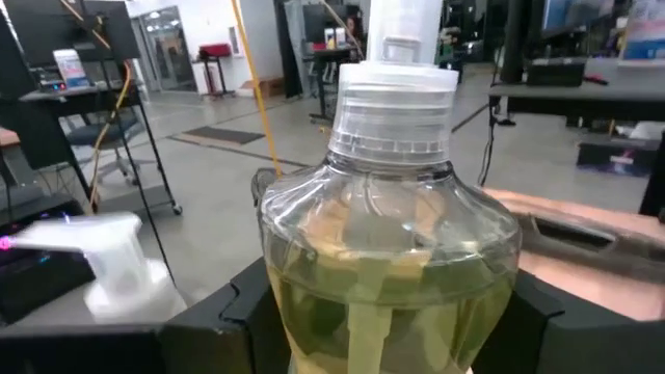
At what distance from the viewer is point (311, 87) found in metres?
5.448

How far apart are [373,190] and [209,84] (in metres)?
6.810

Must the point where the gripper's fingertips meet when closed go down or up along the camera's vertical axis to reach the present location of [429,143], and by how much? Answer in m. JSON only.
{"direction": "up", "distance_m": 0.029}

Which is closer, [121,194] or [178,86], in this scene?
[121,194]

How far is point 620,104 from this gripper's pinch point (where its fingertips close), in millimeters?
847

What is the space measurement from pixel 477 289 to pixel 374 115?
0.041m

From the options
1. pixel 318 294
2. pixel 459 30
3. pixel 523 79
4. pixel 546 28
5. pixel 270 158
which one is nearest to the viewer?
pixel 318 294

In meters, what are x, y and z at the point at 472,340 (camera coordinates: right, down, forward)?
(0.029, 0.032, 0.071)

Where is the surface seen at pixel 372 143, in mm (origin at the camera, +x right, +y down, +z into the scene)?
(8, -10, 73)

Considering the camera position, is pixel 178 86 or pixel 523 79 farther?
pixel 178 86

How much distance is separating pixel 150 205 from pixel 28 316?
3.105 feet

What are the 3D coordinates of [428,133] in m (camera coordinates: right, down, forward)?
(0.020, -0.012, 0.073)

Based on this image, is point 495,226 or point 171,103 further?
point 171,103

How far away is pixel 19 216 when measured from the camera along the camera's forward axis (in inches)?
63.77

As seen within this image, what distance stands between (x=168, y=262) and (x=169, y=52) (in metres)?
4.992

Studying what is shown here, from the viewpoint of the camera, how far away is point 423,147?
0.073 metres

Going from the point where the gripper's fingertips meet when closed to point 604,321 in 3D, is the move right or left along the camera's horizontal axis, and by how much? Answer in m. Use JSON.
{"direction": "right", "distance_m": 0.035}

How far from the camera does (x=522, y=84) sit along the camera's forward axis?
0.841 m

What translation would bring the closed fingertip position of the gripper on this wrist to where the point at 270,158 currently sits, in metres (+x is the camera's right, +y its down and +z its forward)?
(-0.674, -0.347, 3.359)

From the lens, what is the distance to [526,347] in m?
0.062

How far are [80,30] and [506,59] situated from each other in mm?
2341

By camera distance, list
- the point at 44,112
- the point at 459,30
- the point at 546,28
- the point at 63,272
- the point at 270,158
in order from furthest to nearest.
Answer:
1. the point at 459,30
2. the point at 270,158
3. the point at 44,112
4. the point at 63,272
5. the point at 546,28

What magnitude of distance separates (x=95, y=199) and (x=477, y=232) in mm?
3017

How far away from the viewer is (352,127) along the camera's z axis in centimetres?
7.4

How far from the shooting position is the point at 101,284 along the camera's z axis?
10.9 centimetres

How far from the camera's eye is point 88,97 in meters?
1.973

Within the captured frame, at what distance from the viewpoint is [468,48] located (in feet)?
18.373
